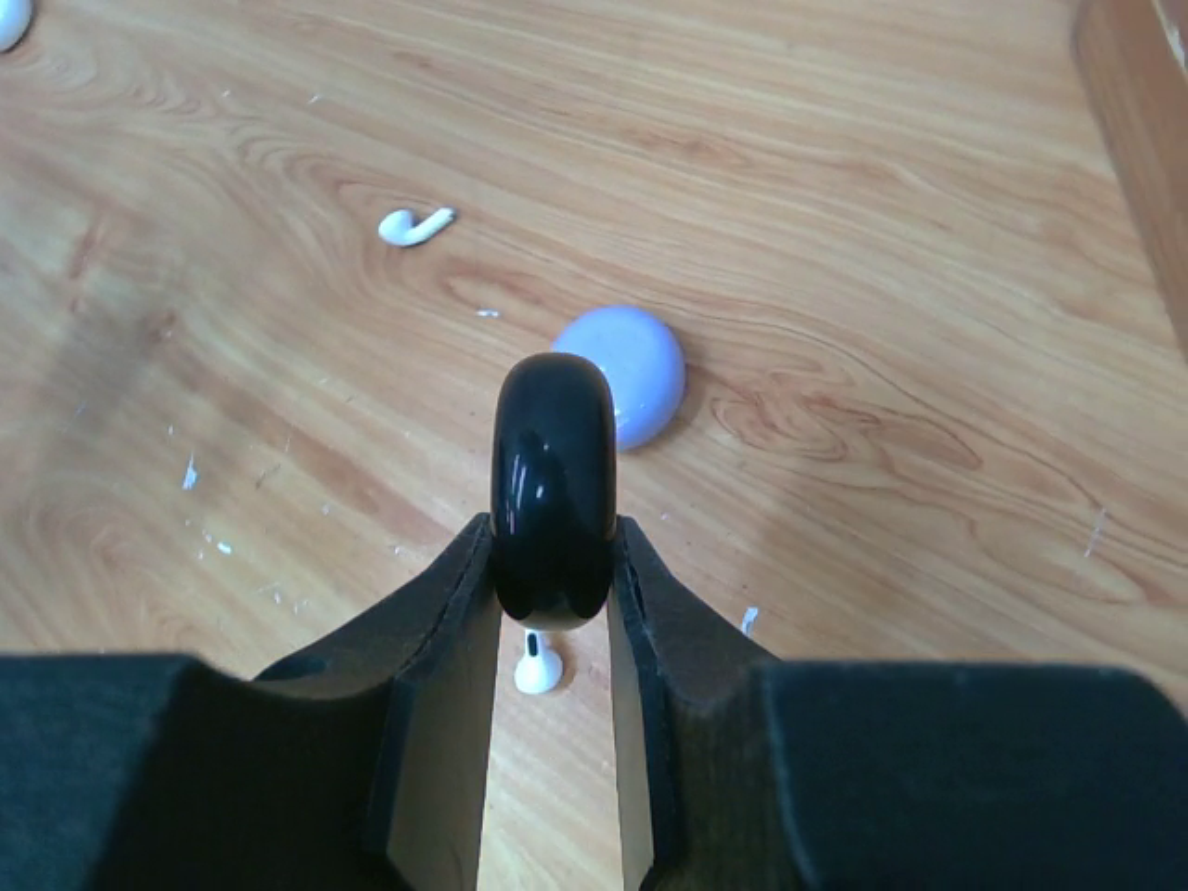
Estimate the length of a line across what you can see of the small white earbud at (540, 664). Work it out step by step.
True size ~ 1.4 cm
Edge pixels: (520, 659), (563, 670)
Size in pixels = sqrt((563 - 520)**2 + (670 - 659)**2) = 44 px
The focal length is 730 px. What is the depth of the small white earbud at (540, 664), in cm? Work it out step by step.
Distance = focal length * true size / size in pixels = 730 * 1.4 / 44 = 23.2 cm
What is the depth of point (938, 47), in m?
0.243
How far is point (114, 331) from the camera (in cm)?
36.7
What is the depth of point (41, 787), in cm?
3.0
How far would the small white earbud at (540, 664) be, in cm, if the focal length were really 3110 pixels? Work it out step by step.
Distance = focal length * true size / size in pixels = 3110 * 1.4 / 44 = 99.0 cm
